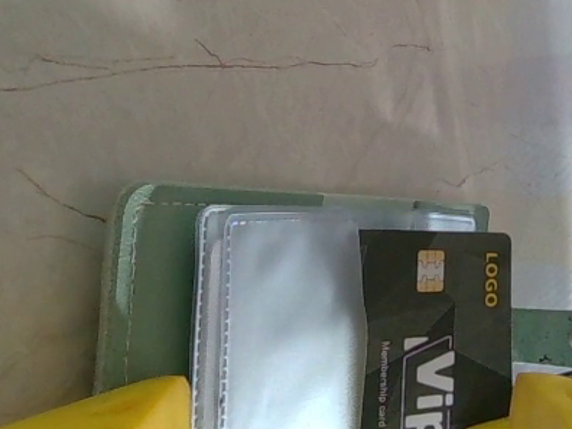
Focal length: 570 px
Operator: If this photo were printed on thin paper, held up to a light and viewed from the back, on which side would the dark VIP credit card at pixel (435, 286) be: right or left?
A) right B) left
Robot: B)
Operator: With the gripper at the image centre, which of its sides is more likely to bump the dark VIP credit card at pixel (435, 286), left or right?
A) left B) right
Robot: B)
